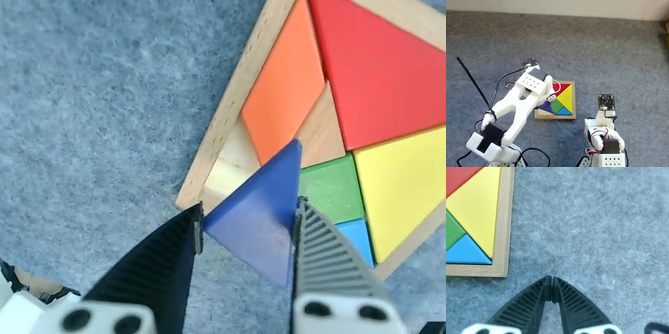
| the green square near (x=327, y=191) depth | 148 mm. |
| the dark blue triangle near (x=261, y=187) z-depth | 117 mm. |
| farther item, the red triangle near (x=383, y=70) vs the light blue triangle near (x=359, y=236) | The light blue triangle. |
